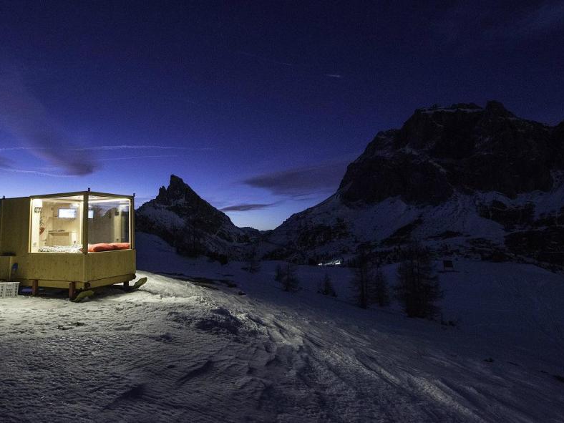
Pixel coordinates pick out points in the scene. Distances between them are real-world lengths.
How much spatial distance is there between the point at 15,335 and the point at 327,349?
5.90m

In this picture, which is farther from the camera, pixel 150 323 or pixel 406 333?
pixel 406 333

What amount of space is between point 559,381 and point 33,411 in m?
14.8

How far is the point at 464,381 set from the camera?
7.25m

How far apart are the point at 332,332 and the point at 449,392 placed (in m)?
4.43

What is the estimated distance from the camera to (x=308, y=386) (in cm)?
467

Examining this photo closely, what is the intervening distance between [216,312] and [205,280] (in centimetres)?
1232

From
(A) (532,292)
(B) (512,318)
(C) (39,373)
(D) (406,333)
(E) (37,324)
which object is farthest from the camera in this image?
(A) (532,292)

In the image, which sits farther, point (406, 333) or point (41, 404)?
point (406, 333)

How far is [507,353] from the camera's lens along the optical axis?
1572 centimetres

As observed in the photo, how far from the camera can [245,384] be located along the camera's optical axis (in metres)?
4.31

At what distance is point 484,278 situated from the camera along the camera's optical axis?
40.2 meters

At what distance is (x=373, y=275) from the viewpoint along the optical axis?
34192 millimetres

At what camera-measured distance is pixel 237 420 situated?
11.3 ft

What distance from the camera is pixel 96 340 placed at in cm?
532

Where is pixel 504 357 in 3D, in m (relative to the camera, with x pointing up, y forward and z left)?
(-5.95, 14.16, -8.91)

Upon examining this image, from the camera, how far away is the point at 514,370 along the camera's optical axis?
11064 millimetres

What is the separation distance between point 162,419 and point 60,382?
4.96 feet

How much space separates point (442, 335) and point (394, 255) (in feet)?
208

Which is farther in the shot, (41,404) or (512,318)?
(512,318)

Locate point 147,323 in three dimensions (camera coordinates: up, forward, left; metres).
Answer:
(-2.27, 6.40, 2.73)

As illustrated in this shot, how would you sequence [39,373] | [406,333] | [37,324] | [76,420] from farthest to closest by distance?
[406,333], [37,324], [39,373], [76,420]

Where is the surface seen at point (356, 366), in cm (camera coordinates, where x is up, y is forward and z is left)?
(-284, 613, -132)
